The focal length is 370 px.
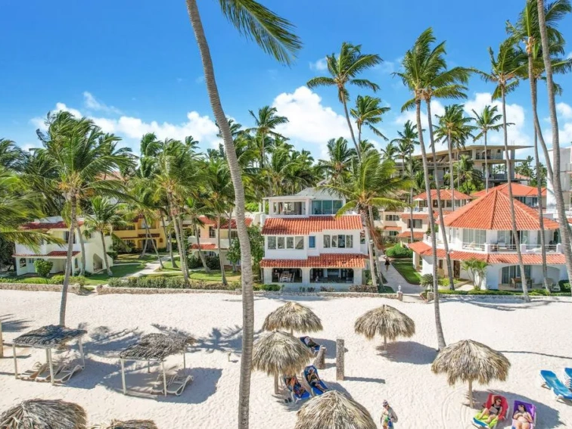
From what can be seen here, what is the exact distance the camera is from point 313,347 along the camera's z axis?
1707 cm

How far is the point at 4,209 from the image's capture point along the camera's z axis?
584 inches

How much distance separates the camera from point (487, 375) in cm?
1272

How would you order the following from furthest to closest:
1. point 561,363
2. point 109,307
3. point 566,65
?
1. point 109,307
2. point 566,65
3. point 561,363

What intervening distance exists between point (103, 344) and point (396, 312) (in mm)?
14153

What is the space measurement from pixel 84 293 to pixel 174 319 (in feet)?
33.7

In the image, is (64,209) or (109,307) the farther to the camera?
(109,307)

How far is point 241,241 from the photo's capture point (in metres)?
7.65

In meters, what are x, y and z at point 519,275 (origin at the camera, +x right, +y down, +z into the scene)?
(17.53, 4.56, 28.75)

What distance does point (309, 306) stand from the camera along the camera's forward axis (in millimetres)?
23240

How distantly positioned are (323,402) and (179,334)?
8905 millimetres

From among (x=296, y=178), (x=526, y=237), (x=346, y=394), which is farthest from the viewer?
(x=296, y=178)

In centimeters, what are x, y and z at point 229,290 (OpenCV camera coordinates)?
(-404, 541, 2656)

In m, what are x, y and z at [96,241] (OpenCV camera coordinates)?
(-18.83, 2.71, 36.39)

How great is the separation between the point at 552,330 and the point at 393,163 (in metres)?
13.1

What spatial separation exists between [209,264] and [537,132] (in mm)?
28535

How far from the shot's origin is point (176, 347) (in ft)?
46.9

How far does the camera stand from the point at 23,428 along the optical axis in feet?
29.2

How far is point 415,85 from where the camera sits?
18.8 meters

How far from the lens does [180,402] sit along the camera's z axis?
13.2m

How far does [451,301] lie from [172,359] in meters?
17.7

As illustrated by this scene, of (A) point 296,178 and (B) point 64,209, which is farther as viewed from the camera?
(A) point 296,178

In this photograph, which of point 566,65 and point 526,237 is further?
point 526,237
